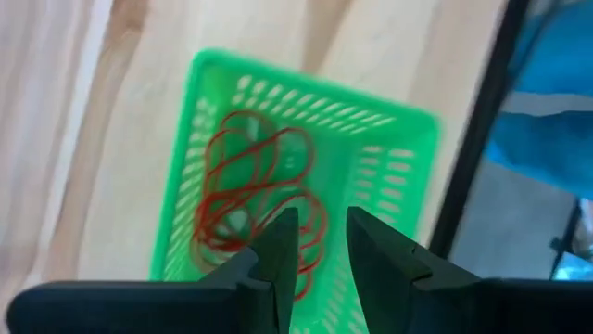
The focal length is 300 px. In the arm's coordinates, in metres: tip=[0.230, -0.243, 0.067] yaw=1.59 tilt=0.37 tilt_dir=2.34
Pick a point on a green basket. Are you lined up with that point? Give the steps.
Green basket: pixel (279, 176)
Where the gripper would land: (282, 189)
Gap right in the picture ≈ -0.002 m
Gap up in the picture ≈ 0.007 m
Picture right, in the arm's axes = (cos(yaw), sin(yaw)) = (cos(1.59), sin(1.59)) = (-0.019, 1.000)
Picture up, in the arm's axes = (-sin(yaw), cos(yaw)) = (-1.000, -0.019)
Move = gap right × picture right + gap up × picture up = -0.002 × (-0.019, 1.000) + 0.007 × (-1.000, -0.019) = (-0.007, -0.002) m
Target = tip + move = (0.230, -0.243) + (-0.007, -0.002) = (0.223, -0.245) m
Distance to move = √((-0.007)² + (-0.002)²) = 0.007 m
Lined up (within 0.02 m)? 0.007 < 0.02, so yes
